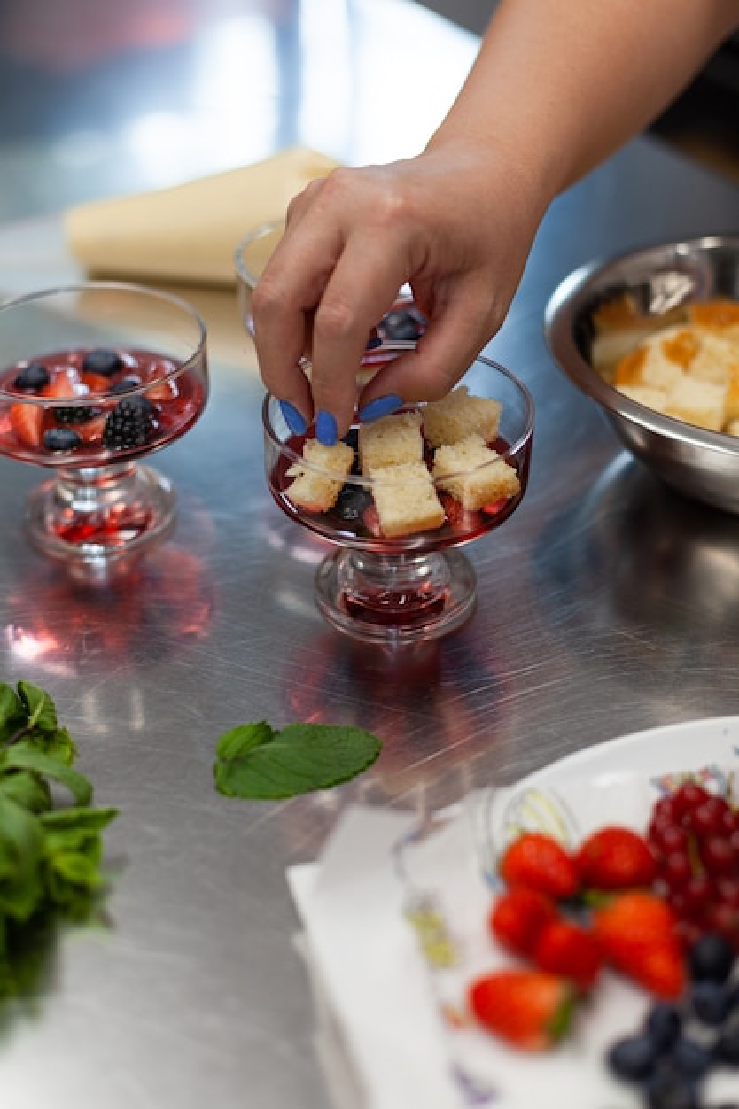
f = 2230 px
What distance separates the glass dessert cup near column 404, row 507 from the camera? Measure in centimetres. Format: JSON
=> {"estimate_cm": 73.8}
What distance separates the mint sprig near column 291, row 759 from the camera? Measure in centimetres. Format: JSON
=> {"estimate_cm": 73.7}
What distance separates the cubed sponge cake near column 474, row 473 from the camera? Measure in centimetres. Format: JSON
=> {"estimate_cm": 74.5}
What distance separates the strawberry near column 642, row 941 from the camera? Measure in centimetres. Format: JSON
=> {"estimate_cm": 65.3}
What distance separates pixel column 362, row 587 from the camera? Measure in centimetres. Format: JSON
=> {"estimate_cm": 81.4}
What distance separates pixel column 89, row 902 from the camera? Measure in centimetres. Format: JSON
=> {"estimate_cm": 69.4}
